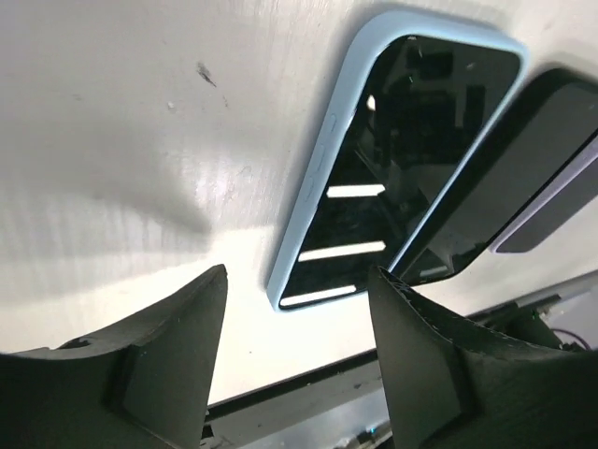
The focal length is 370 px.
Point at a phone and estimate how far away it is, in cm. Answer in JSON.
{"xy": [426, 81], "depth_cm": 12.2}
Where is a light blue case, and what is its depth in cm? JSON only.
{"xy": [391, 25], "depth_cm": 10.7}
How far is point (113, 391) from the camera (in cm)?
5.8
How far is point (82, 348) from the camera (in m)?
0.066
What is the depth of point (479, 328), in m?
0.083
